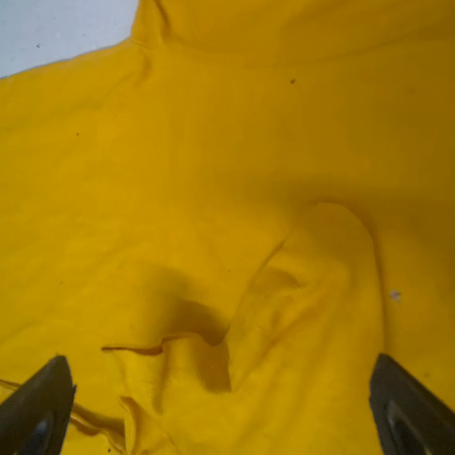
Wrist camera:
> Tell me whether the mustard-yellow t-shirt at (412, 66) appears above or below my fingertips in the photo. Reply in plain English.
The mustard-yellow t-shirt at (412, 66) appears above the fingertips in the photo.
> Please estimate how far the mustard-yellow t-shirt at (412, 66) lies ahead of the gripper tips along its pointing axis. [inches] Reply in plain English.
The mustard-yellow t-shirt: 3.0 inches.
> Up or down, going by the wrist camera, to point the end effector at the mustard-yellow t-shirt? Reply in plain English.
Up, as the camera sees it.
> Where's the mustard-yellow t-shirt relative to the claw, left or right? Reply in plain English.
It's right for the mustard-yellow t-shirt.
